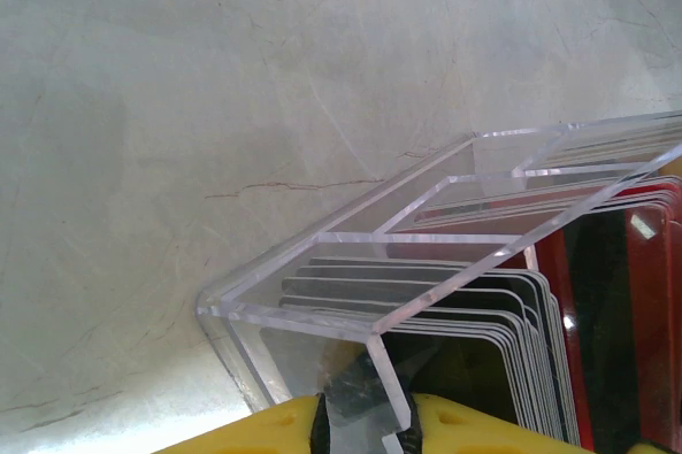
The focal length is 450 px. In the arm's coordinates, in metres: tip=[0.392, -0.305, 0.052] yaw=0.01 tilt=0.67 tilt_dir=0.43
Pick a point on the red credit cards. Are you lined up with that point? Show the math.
Red credit cards: pixel (671, 316)
Spot straight below the gripper: (365, 419)
Offset right in the picture ≈ 0.050 m
Offset up in the picture ≈ 0.021 m
Picture right, in the arm's axes = (cos(yaw), sin(yaw)) = (cos(0.01), sin(0.01)) = (1.000, 0.010)
Picture up, in the arm's axes = (-sin(yaw), cos(yaw)) = (-0.010, 1.000)
Move = offset right · picture right + offset up · picture up = 0.050 · (1.000, 0.010) + 0.021 · (-0.010, 1.000) = (0.050, 0.022) m
Target = tip + move = (0.392, -0.305) + (0.050, 0.022) = (0.442, -0.283) m
Distance to move = √(0.050² + 0.022²) = 0.055 m
Lined up (within 0.02 m)? 0.055 ≥ 0.02, so no
